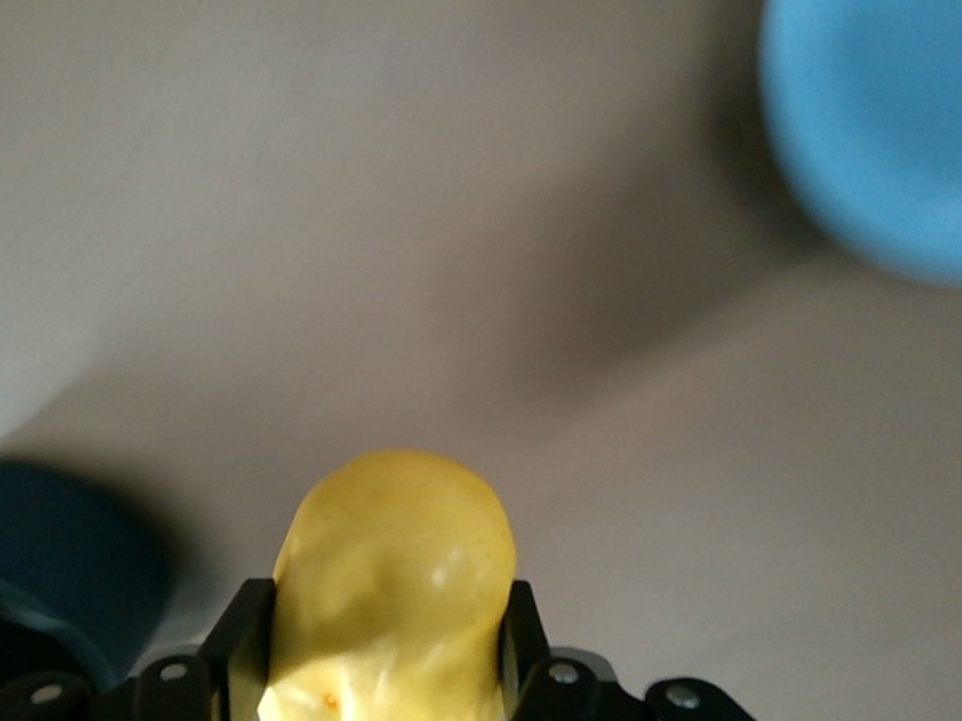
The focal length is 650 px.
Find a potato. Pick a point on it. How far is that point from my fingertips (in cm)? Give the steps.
Where the fingertips would meet: at (390, 614), depth ≈ 16.4 cm
Potato: at (387, 605), depth ≈ 13.1 cm
Ahead = object depth − fingertip depth = 13.1 − 16.4 = -3.3 cm
Right of the fingertips ≈ 0.2 cm
Down from the fingertips ≈ -1.4 cm
Total distance = √(ahead² + right² + down²) = √((-3.3)² + 0.2² + (-1.4)²) = 3.6 cm
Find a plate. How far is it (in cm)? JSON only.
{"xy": [871, 119], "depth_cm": 23.0}
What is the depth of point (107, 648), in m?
0.346
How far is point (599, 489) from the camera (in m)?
0.337
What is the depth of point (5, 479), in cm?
36.4
